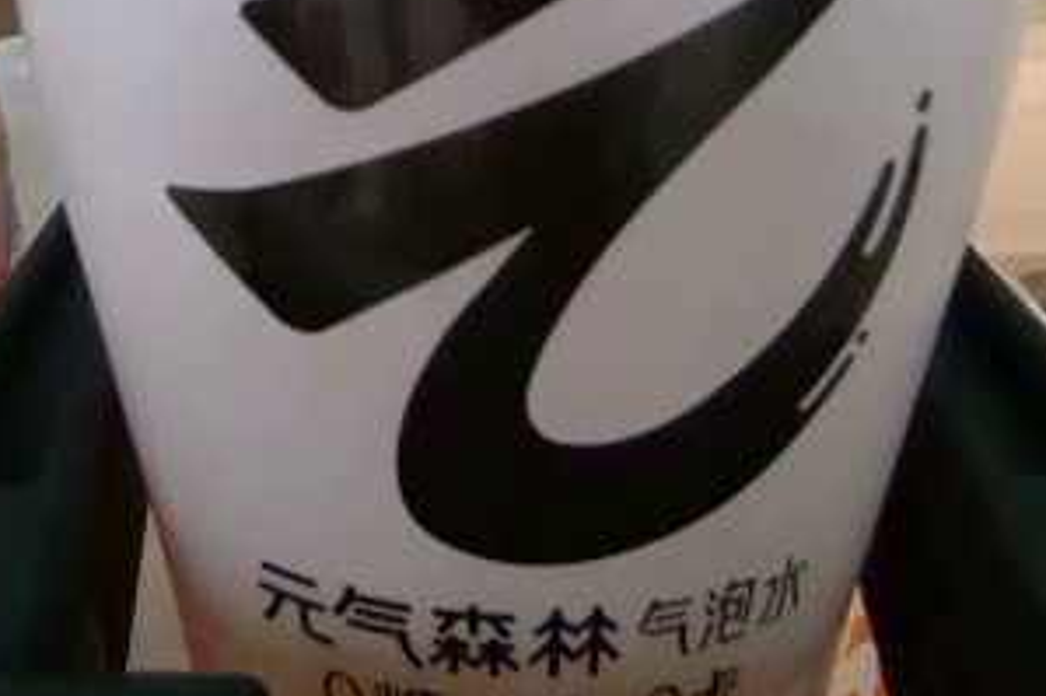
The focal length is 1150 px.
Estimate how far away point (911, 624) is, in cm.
8.8
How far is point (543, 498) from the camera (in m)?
0.072
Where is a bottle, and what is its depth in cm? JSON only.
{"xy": [529, 78], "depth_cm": 6.0}
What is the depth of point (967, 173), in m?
0.071
